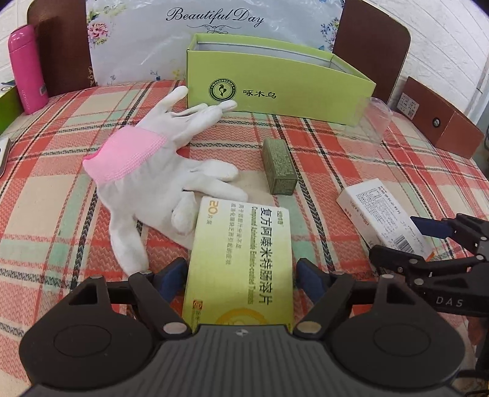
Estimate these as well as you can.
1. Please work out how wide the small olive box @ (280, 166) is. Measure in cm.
About 3.0cm, judging by the image.
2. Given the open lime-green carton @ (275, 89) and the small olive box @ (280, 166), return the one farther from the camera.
The farther one is the open lime-green carton.
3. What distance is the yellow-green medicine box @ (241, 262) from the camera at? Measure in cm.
The depth is 13.2cm.
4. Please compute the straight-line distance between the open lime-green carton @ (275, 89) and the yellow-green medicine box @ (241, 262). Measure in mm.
Somewhere around 248mm.
